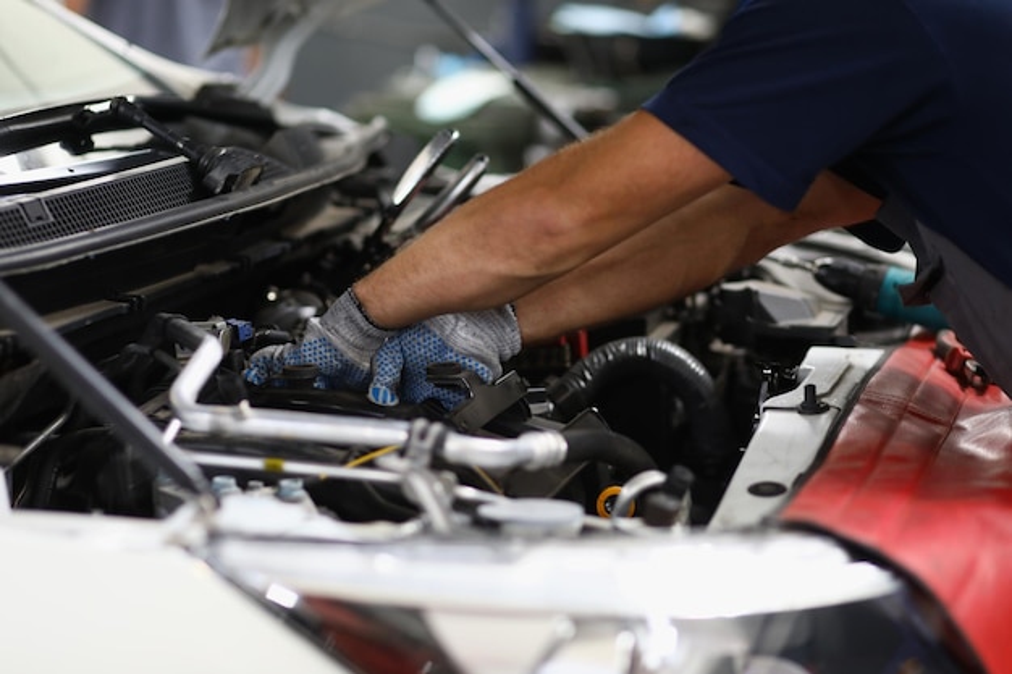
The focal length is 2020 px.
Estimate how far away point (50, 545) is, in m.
1.623
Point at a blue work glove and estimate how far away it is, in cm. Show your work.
Position in the image: (443, 346)
Edges: (369, 385), (518, 327)
Span in pixels = sqrt((518 - 369)**2 + (385 - 327)**2) = 160 px
True span ~ 16.1 cm
Distance = focal length * true span / span in pixels = 2020 * 16.1 / 160 = 203.3 cm
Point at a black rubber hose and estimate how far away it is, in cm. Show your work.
Position in the image: (652, 366)
Edges: (577, 362), (728, 419)
Span in pixels = sqrt((728 - 577)**2 + (419 - 362)**2) = 161 px
True span ~ 17.3 cm
Distance = focal length * true span / span in pixels = 2020 * 17.3 / 161 = 217.1 cm
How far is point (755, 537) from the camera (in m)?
1.648
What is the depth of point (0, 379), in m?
1.848
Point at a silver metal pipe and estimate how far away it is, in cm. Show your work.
Position in the image: (343, 425)
Edges: (168, 393), (560, 461)
Span in pixels = sqrt((560 - 168)**2 + (461 - 393)**2) = 398 px
True span ~ 33.0 cm
Distance = focal length * true span / span in pixels = 2020 * 33.0 / 398 = 167.5 cm
